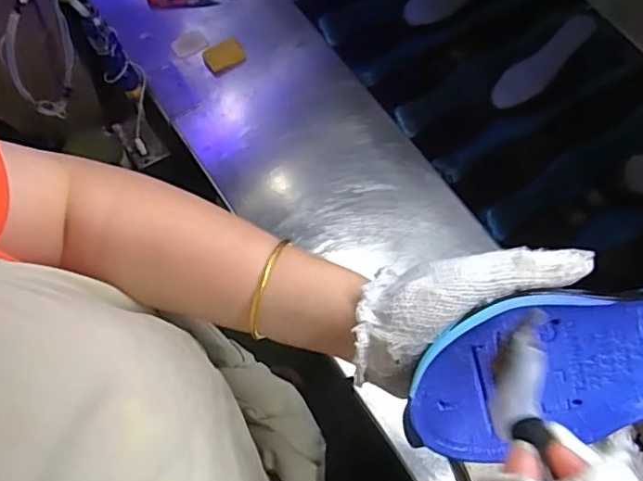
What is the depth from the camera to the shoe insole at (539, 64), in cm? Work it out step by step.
Edges: (494, 106), (596, 22)
Real size across the line of sight ~ 18.6 cm
Size in the image = sqrt((596 - 494)**2 + (106 - 22)**2) = 132 px
Focal length ~ 560 px
Distance from the camera = focal length * real size / size in the image = 560 * 18.6 / 132 = 78.9 cm
